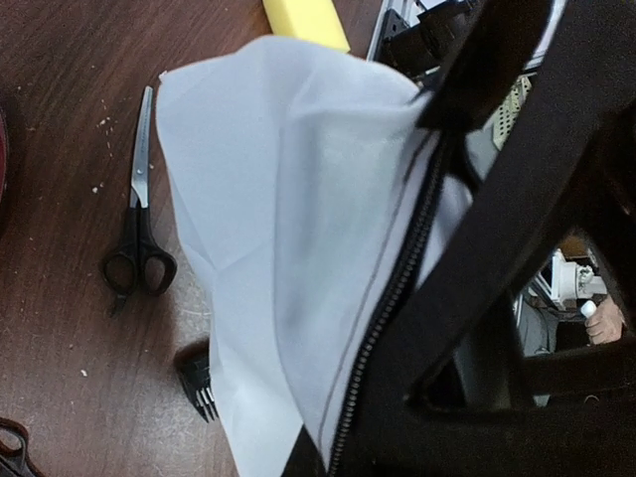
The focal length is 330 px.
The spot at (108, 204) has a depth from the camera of 190 mm.
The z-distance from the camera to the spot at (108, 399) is 178 mm.
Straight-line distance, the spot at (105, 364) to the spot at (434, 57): 449 mm.
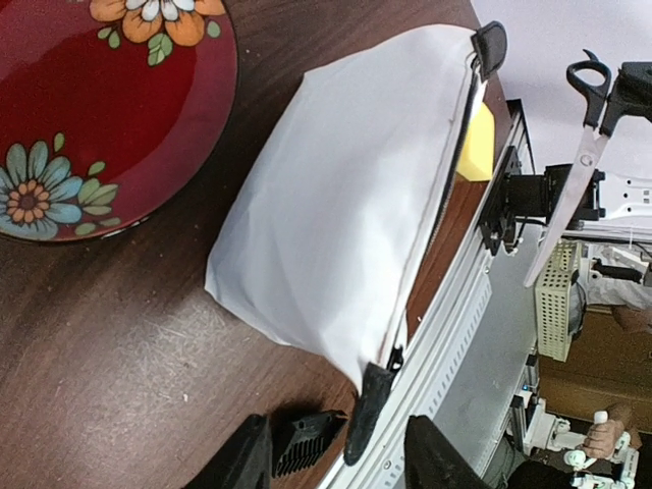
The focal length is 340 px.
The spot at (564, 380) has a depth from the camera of 2135 mm.
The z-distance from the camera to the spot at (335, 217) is 115 mm.
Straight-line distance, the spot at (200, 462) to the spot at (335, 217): 169 mm.
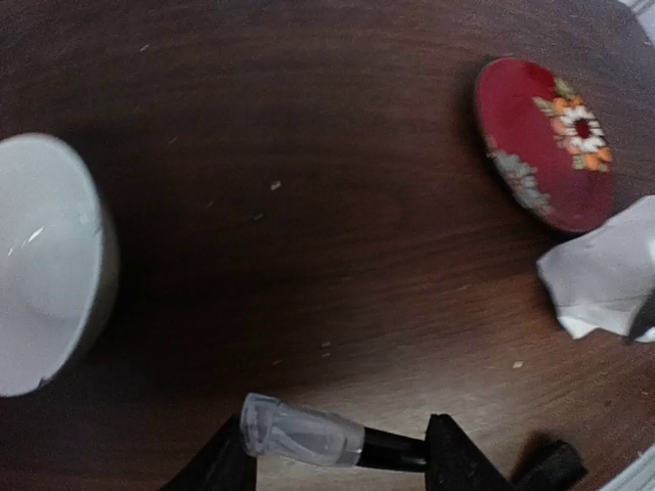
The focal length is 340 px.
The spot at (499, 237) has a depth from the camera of 219 mm.
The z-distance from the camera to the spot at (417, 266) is 203 mm.
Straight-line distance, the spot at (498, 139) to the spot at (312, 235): 153 mm.
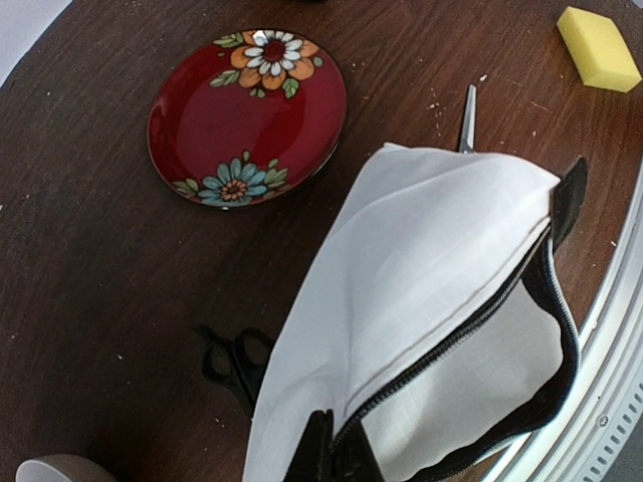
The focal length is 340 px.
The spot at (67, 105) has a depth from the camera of 258 mm.
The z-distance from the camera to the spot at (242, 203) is 220 mm.
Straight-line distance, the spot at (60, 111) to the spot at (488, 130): 414 mm.
